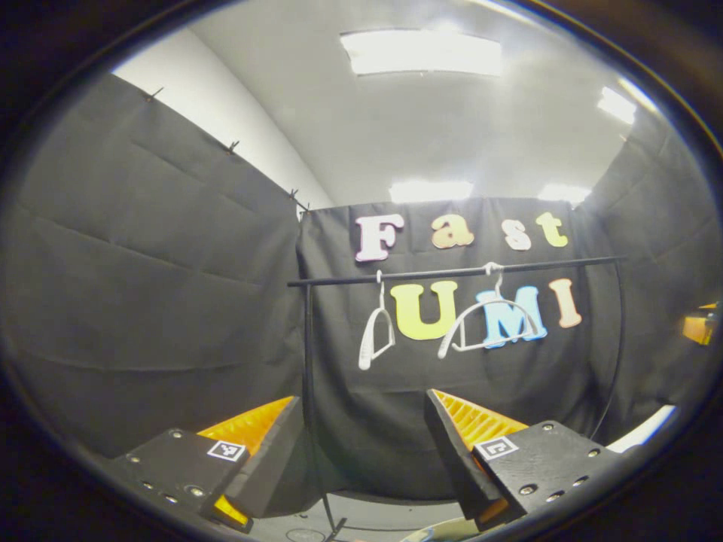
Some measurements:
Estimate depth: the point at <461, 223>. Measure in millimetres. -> about 1399 mm
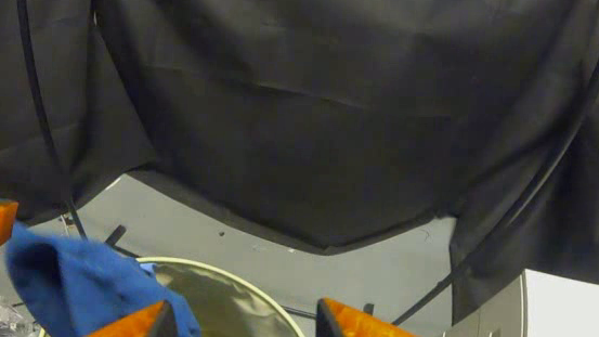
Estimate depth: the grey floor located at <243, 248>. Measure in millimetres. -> about 1050 mm
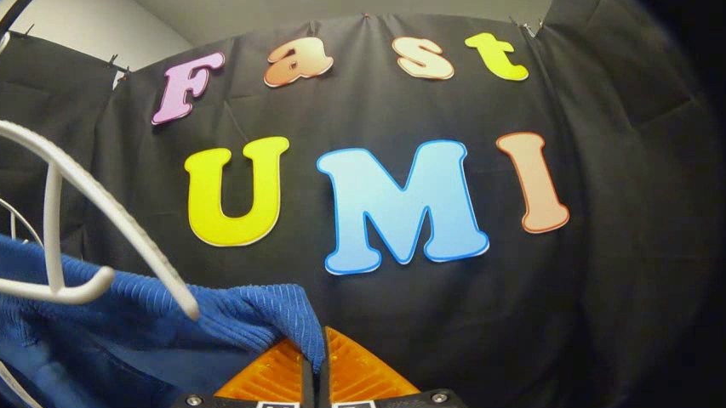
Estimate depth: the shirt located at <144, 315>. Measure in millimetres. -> about 106 mm
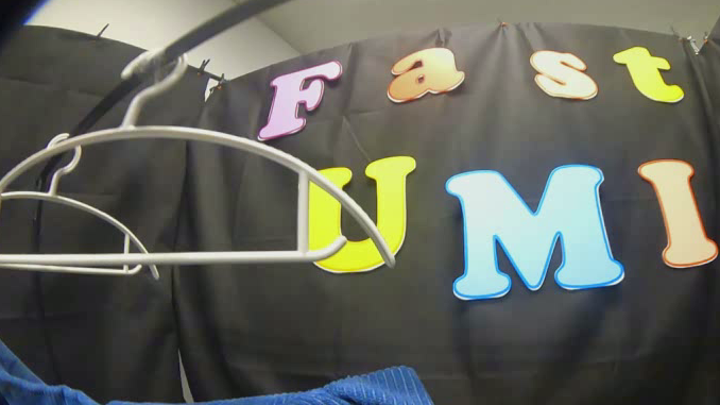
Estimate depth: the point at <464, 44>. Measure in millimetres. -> about 920 mm
